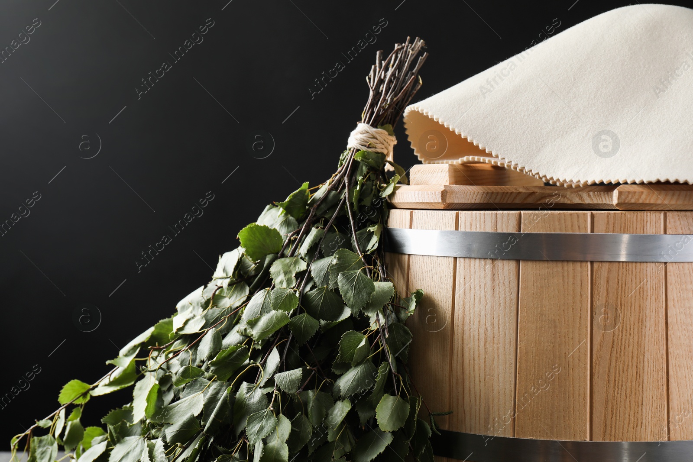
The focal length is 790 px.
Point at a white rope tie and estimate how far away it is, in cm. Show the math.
Position in the image: (371, 140)
Edges: (350, 134), (393, 146)
Size in the image = sqrt((393 - 350)^2 + (146 - 134)^2) = 45 px
Physical size: about 5.1 cm
Distance from the camera = focal length * physical size / size in the image = 790 * 5.1 / 45 = 89.5 cm
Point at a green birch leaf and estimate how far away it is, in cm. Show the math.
Position in the image: (215, 406)
Edges: (211, 434), (220, 382)
Size in the image = sqrt((220 - 211)^2 + (434 - 382)^2) = 53 px
Physical size: about 5.1 cm
Distance from the camera = focal length * physical size / size in the image = 790 * 5.1 / 53 = 76.0 cm
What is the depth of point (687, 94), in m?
0.758
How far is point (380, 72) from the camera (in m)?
0.926
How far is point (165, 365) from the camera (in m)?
0.873
